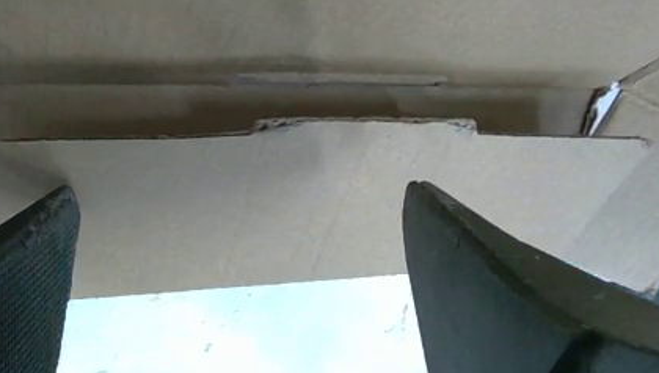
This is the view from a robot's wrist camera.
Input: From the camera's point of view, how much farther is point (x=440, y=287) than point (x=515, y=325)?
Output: I'd say 0.032 m.
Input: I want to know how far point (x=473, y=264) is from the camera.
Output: Roughly 0.109 m.
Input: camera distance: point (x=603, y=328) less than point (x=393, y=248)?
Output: yes
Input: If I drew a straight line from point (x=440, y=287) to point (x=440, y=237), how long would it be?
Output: roughly 0.009 m
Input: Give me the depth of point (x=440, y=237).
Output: Around 0.125 m.
